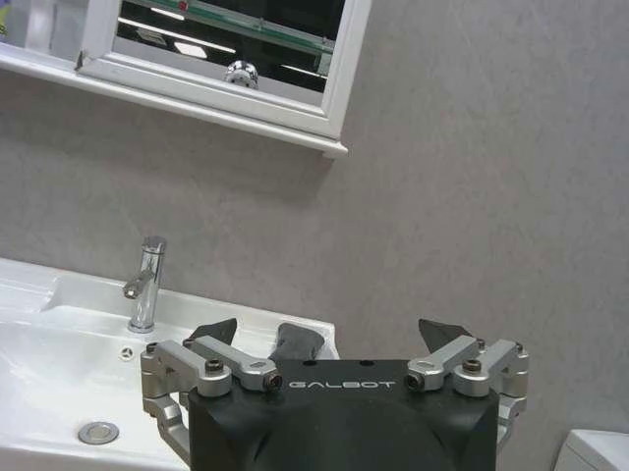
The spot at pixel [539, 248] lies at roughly 90.4 cm from the camera.
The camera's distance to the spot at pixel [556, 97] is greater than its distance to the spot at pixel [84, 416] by 20.5 cm.
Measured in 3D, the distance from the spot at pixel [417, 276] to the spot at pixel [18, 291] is 83.7 cm.
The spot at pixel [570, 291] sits 92.6 cm from the camera.
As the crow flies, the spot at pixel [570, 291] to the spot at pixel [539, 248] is 14.2 cm.
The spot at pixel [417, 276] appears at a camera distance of 89.1 cm.
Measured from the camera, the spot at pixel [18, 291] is 74.4 cm away.
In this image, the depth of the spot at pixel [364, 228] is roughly 86.2 cm.
